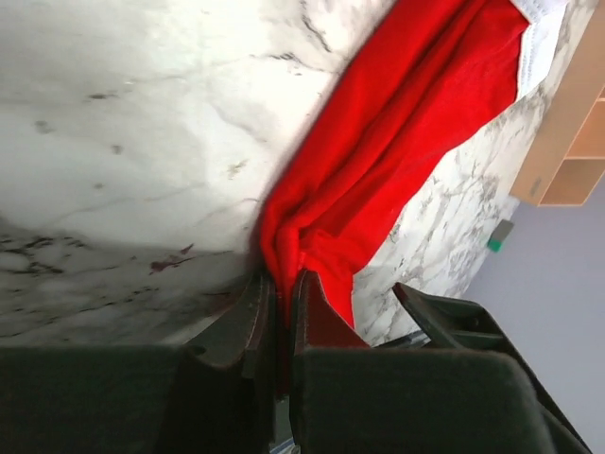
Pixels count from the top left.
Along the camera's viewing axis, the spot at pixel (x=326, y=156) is 13.3 cm out.
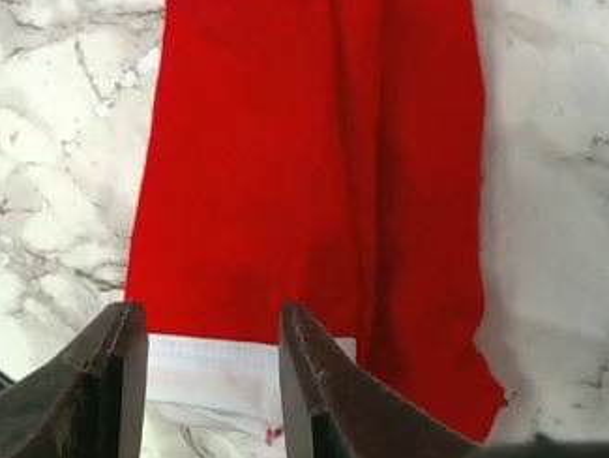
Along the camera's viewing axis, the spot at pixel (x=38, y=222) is 29.5 cm out.
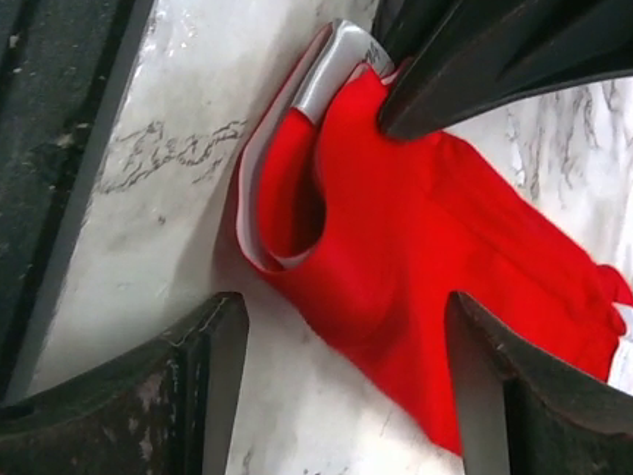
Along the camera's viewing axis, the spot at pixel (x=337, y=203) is 14.4 cm out.
